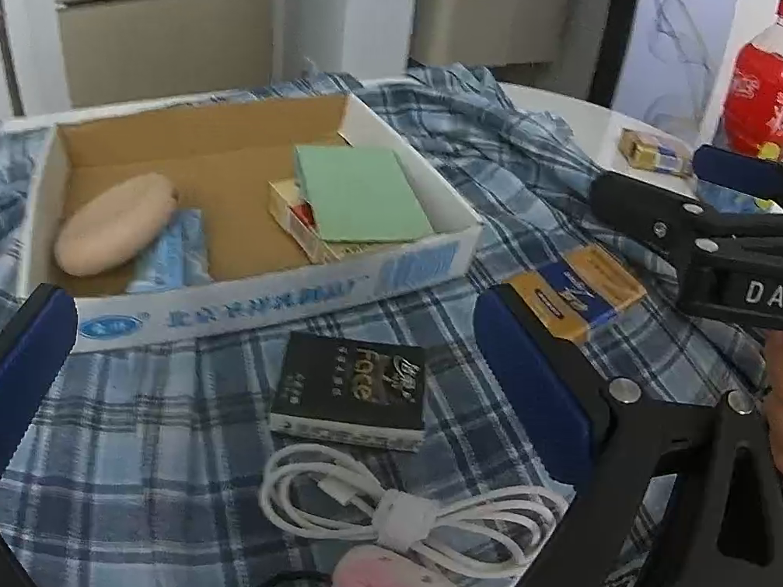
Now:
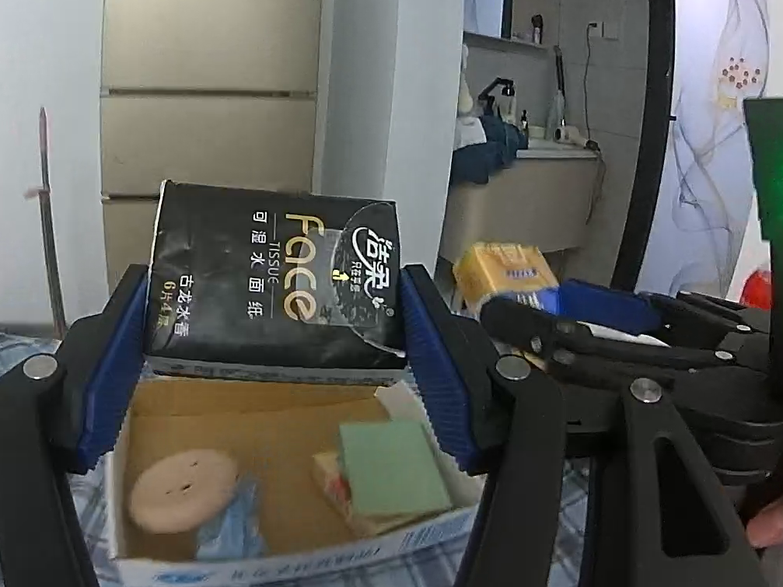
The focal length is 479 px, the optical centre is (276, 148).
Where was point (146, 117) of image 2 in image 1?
out of view
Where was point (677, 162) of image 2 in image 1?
out of view
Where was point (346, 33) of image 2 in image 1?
out of view
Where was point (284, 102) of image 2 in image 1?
out of view
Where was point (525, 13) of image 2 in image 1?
out of view
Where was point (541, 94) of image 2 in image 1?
out of view
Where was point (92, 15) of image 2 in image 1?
out of view
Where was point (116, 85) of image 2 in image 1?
out of view
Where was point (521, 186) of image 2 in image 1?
out of view
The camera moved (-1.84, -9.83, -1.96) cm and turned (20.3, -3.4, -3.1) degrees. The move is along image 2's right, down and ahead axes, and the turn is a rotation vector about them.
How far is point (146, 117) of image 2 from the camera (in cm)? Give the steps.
Match in image 1: out of view, so can't triangulate
Depth by eye: about 105.8 cm
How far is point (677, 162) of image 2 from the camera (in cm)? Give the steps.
Match in image 1: out of view, so can't triangulate
Depth by eye: about 142.1 cm
